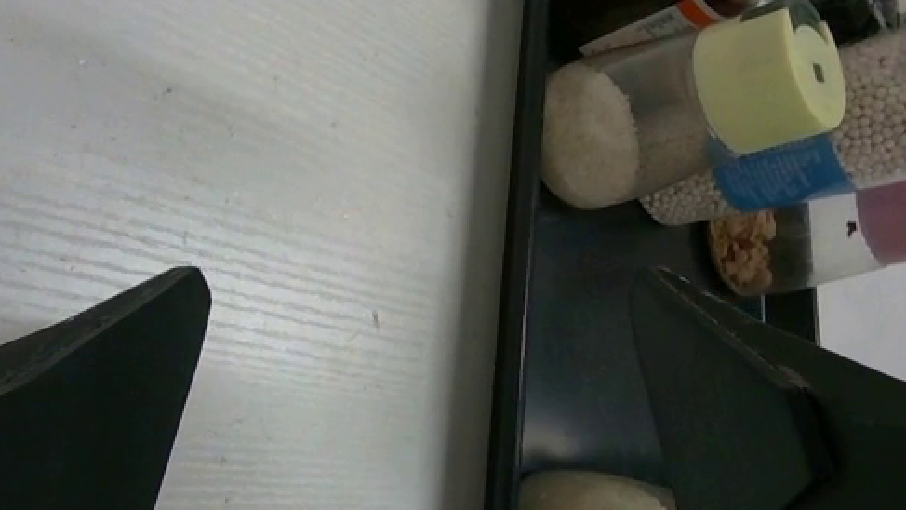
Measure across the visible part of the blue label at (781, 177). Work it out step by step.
Physical size ≈ 4.9 cm
Edges: (722, 193), (838, 162)
Size in pixels = √((838 − 722)² + (193 − 162)²) = 120 px
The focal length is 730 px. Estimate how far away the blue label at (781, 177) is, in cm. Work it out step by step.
Depth = focal length × physical size / size in pixels = 730 × 4.9 / 120 = 29.8 cm
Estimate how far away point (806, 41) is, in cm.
23.9
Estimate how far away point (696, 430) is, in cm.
11.1
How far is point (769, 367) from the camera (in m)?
0.089
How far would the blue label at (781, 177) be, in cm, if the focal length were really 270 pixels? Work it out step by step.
Depth = focal length × physical size / size in pixels = 270 × 4.9 / 120 = 11.0 cm
